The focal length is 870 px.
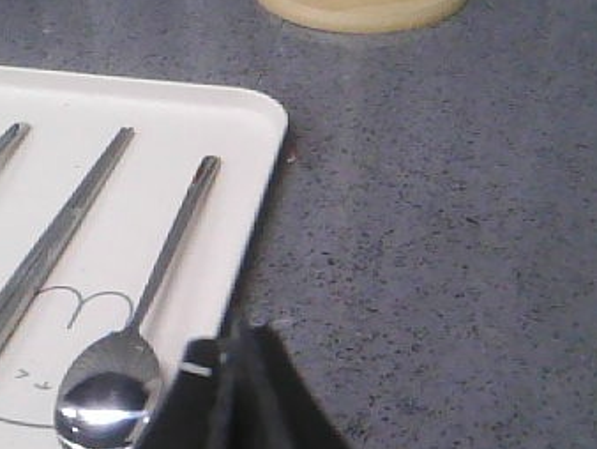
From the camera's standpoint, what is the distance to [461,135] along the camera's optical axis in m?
0.467

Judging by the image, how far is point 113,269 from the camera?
1.234 ft

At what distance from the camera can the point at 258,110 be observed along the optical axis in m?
0.470

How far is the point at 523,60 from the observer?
53.4 centimetres

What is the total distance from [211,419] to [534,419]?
0.252 metres

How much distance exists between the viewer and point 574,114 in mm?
486

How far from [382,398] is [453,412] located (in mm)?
25

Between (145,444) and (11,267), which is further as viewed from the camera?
(11,267)

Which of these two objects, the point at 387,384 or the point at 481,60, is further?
the point at 481,60

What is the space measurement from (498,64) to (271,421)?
0.470 metres

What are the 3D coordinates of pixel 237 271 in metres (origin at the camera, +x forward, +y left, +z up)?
(0.366, 0.026, -0.020)

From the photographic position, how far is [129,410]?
306 mm

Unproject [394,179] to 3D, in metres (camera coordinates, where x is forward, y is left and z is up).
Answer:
(0.435, -0.047, 0.022)

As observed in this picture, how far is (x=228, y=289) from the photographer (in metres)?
0.356

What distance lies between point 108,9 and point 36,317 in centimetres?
30.1

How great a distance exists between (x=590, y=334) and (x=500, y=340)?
0.115 ft

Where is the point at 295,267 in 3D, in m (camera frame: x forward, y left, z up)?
(0.382, 0.001, -0.019)

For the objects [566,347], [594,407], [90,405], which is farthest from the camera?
[566,347]

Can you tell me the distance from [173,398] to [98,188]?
13.24 inches

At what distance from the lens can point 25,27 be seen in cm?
56.4

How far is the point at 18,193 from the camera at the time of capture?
41.7cm

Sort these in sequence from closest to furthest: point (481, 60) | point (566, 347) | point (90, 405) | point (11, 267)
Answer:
1. point (90, 405)
2. point (566, 347)
3. point (11, 267)
4. point (481, 60)
